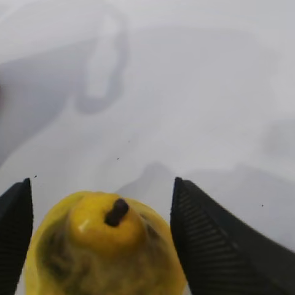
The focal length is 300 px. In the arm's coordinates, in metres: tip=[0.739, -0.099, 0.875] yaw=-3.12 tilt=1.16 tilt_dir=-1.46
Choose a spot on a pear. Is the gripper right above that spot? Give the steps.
Pear: at (105, 248)
Spot straight below the gripper: (122, 259)
Error right in the picture ≈ 0.004 m
Error up in the picture ≈ -0.026 m (measured parallel to the ground, though from here the point appears above the landing spot)
Picture right, in the arm's axes = (cos(yaw), sin(yaw)) = (cos(-3.12), sin(-3.12)) = (-1.000, -0.022)
Picture up, in the arm's axes = (-sin(yaw), cos(yaw)) = (0.022, -1.000)
Move = error right * picture right + error up * picture up = 0.004 * (-1.000, -0.022) + (-0.026) * (0.022, -1.000) = (-0.005, 0.026) m
New position = tip + move = (0.739, -0.099) + (-0.005, 0.026) = (0.734, -0.073) m
Length of the move = sqrt((-0.005)^2 + 0.026^2) = 0.026 m
Lined up (within 0.02 m)? 0.026 >= 0.02, so no
